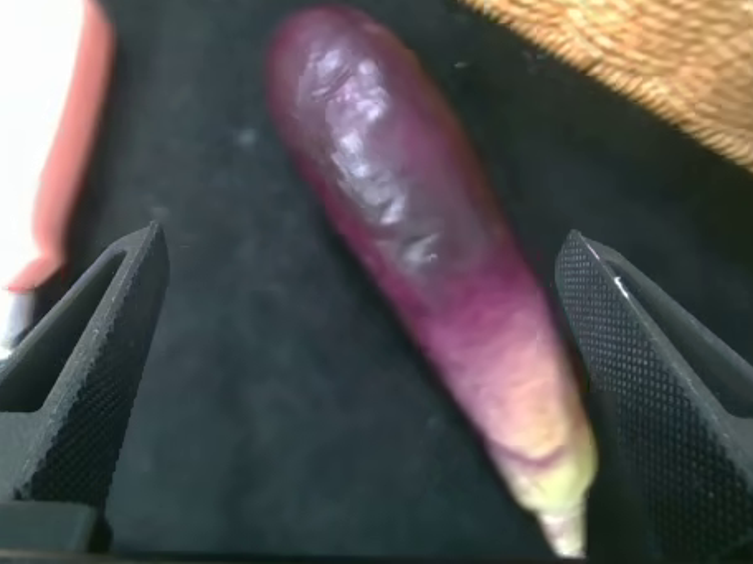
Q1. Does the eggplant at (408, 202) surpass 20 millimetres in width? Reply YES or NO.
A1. YES

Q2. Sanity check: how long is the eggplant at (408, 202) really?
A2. 149 millimetres

